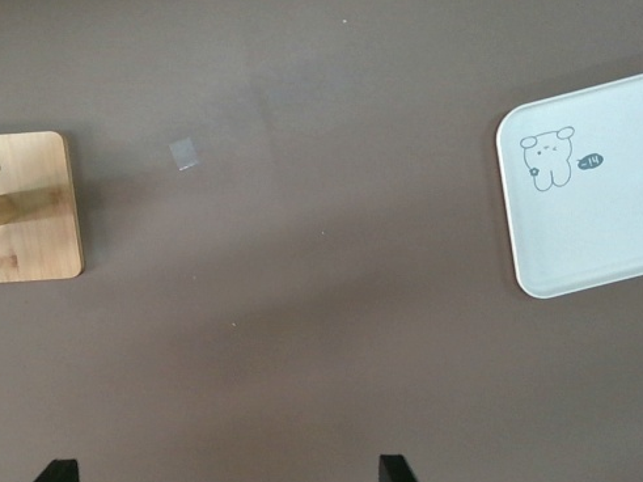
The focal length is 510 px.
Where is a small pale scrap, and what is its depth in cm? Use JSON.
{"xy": [183, 149], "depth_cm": 54.9}
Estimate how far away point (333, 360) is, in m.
0.605
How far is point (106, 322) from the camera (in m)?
0.591
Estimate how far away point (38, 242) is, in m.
0.559
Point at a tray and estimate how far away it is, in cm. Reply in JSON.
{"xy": [588, 156], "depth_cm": 55.5}
